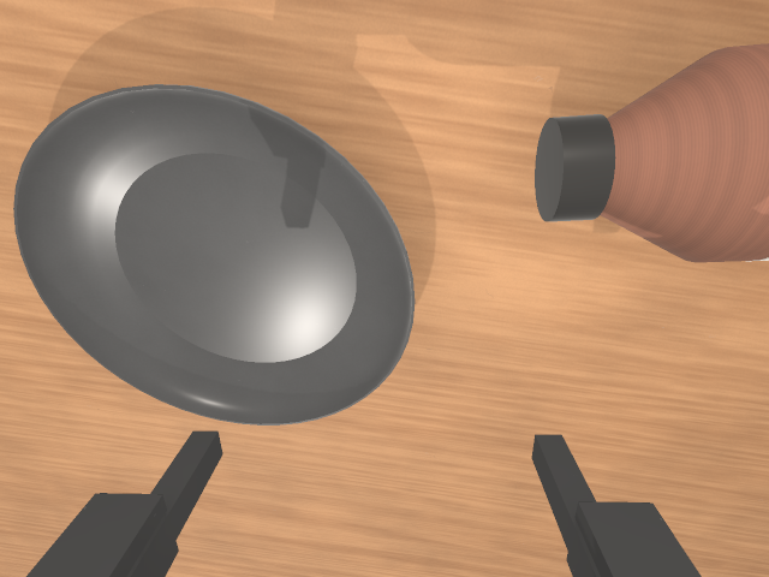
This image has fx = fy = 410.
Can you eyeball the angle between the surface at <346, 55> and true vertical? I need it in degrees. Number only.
90
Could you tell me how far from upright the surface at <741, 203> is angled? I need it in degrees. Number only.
60
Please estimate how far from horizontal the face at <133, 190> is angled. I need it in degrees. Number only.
2
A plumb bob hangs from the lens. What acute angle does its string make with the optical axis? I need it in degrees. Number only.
34
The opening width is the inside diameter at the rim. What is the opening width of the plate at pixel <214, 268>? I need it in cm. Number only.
16
